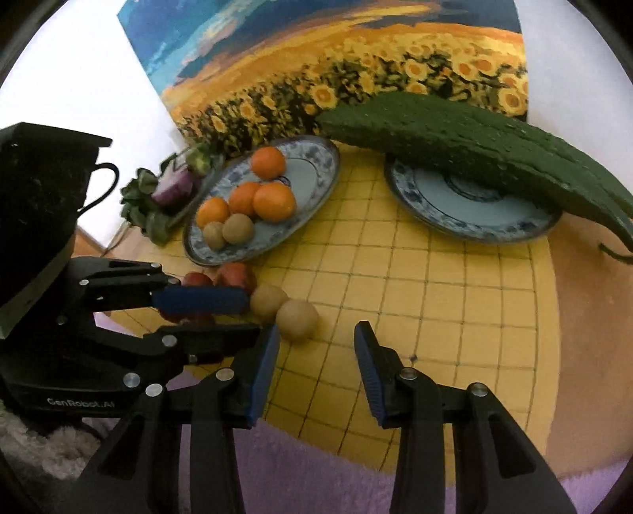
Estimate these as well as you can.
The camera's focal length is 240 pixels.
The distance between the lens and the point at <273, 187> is 17.9 cm.
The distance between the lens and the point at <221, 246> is 19.6 cm.
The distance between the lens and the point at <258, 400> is 7.4 cm.
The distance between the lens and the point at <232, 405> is 6.5 cm.
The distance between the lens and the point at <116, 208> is 41.3 cm.
